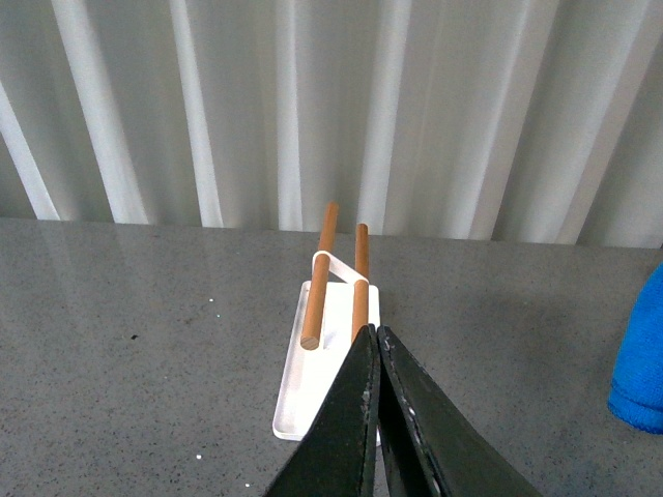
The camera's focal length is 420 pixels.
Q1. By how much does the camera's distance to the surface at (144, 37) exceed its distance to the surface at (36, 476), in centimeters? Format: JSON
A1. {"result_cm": 25.8}

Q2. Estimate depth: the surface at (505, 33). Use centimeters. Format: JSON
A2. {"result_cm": 55.6}

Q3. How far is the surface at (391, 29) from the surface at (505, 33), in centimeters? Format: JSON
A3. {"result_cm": 15.5}

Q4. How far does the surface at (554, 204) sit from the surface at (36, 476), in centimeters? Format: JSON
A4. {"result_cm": 76.9}

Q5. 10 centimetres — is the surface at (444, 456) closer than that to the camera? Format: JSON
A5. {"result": true}

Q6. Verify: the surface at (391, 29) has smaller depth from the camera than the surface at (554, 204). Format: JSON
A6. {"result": true}

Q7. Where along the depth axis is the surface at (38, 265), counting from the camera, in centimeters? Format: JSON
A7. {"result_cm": 61.9}

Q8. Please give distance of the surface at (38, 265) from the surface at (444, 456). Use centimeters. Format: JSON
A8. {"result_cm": 72.3}

